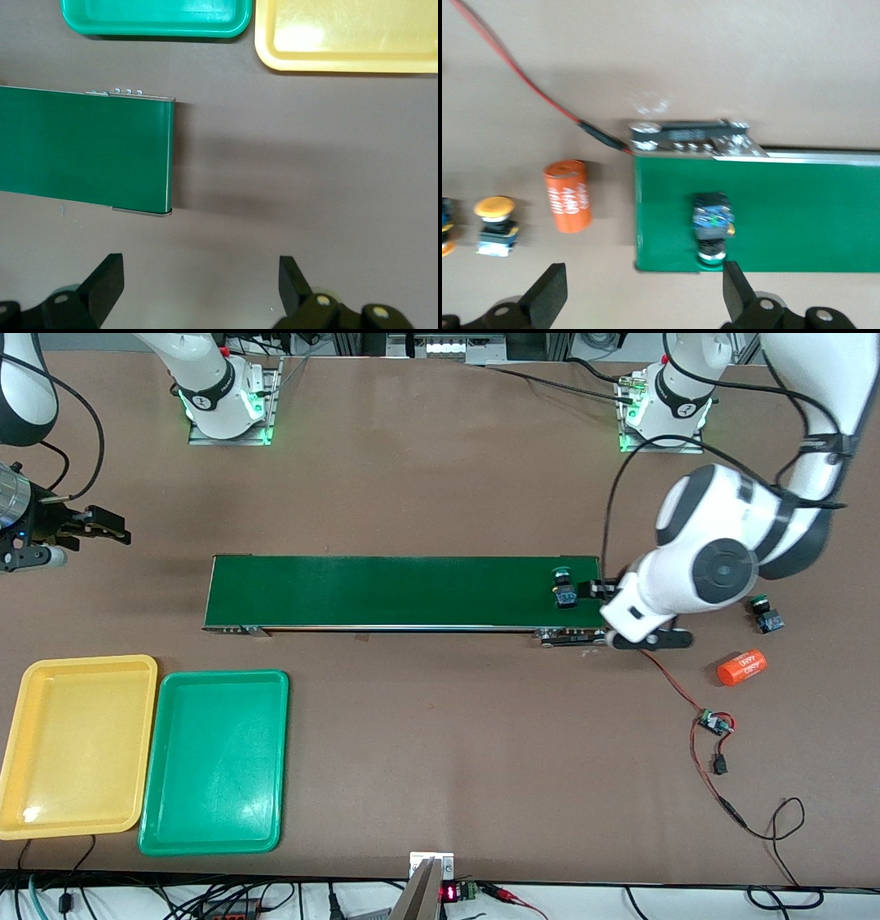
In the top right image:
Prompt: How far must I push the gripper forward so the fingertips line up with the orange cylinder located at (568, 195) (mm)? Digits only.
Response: 143

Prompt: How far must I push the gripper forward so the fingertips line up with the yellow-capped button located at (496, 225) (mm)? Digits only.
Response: 170

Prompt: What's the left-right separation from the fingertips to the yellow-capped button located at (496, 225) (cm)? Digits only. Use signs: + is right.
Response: -20.3

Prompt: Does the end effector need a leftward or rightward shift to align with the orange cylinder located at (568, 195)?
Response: left

